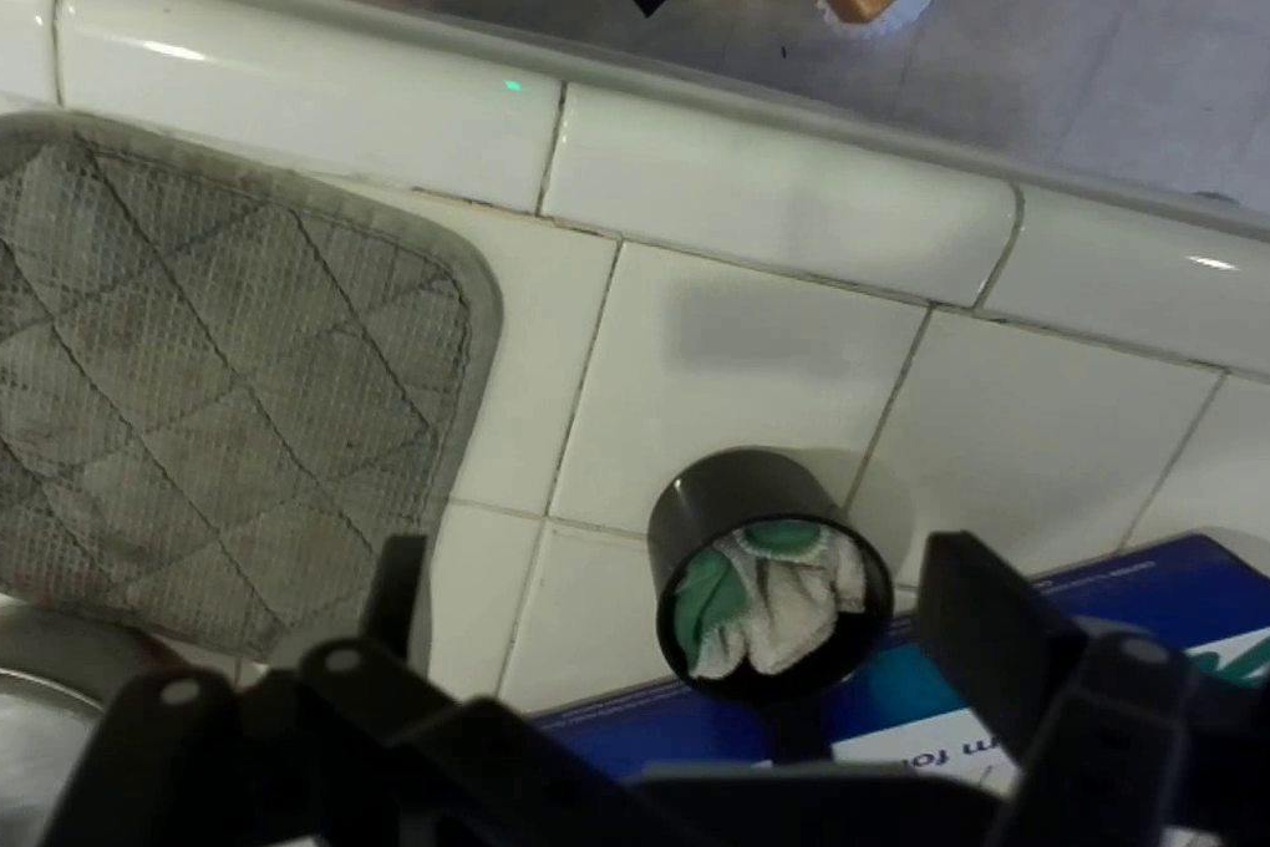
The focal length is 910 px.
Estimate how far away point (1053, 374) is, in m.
0.333
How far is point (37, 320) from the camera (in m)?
0.327
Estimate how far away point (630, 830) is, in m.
0.077
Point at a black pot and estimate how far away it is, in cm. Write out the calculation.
Position in the image: (742, 487)
Endpoints: (658, 501), (855, 669)
Apparent size = sqrt((855 - 658)^2 + (669 - 501)^2) = 259 px
Real size ≈ 9.5 cm
Distance = focal length * real size / apparent size = 910 * 9.5 / 259 = 33.4 cm
